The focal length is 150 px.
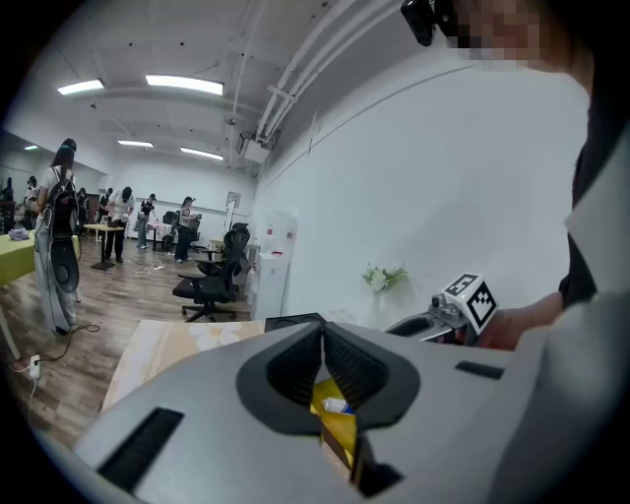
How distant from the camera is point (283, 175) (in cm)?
228.5

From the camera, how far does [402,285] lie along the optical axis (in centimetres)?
58.7

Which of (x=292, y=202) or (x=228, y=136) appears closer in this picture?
(x=292, y=202)

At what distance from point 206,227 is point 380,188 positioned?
18.480ft

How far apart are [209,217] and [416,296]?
591.6 cm

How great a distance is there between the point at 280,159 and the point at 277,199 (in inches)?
37.57

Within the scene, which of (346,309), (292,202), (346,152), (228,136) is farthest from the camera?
(228,136)

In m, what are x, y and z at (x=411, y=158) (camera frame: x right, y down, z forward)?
(0.460, -0.449, 0.581)

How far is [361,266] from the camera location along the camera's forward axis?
0.79 meters

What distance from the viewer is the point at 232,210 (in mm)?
3445

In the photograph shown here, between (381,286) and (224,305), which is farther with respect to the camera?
(224,305)

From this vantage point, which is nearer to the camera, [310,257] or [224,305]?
[310,257]

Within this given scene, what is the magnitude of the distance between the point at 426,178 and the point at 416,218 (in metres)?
0.19

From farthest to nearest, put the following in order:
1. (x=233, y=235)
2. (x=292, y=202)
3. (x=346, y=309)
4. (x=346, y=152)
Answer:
1. (x=292, y=202)
2. (x=233, y=235)
3. (x=346, y=152)
4. (x=346, y=309)

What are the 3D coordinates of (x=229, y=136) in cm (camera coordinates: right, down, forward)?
(-234.5, -310.3, 306.5)

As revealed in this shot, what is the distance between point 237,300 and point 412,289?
7.341 ft

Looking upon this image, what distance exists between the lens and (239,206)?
16.166 ft

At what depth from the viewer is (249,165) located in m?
4.33

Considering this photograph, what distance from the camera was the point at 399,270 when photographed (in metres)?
0.55

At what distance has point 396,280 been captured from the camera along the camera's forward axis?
0.61 m

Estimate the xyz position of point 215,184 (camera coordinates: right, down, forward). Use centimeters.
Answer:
(-353.7, -232.4, 431.6)

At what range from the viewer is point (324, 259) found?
42.56 inches

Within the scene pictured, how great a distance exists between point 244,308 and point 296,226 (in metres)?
1.34
